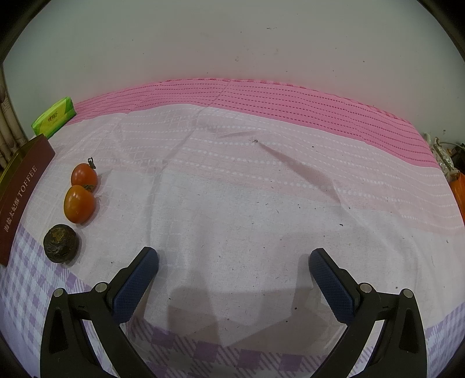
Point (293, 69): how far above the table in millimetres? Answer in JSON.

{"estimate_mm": 36}

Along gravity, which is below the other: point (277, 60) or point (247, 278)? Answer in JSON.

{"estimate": "point (247, 278)"}

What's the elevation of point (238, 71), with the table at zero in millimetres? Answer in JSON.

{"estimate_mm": 18}

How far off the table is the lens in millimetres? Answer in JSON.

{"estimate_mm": 112}

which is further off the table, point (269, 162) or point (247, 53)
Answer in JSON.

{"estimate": "point (247, 53)"}

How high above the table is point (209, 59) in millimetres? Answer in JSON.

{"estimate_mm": 46}

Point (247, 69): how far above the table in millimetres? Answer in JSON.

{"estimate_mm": 23}

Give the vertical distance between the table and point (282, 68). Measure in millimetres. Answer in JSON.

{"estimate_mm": 36}

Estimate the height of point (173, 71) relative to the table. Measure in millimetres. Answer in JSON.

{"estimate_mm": 23}

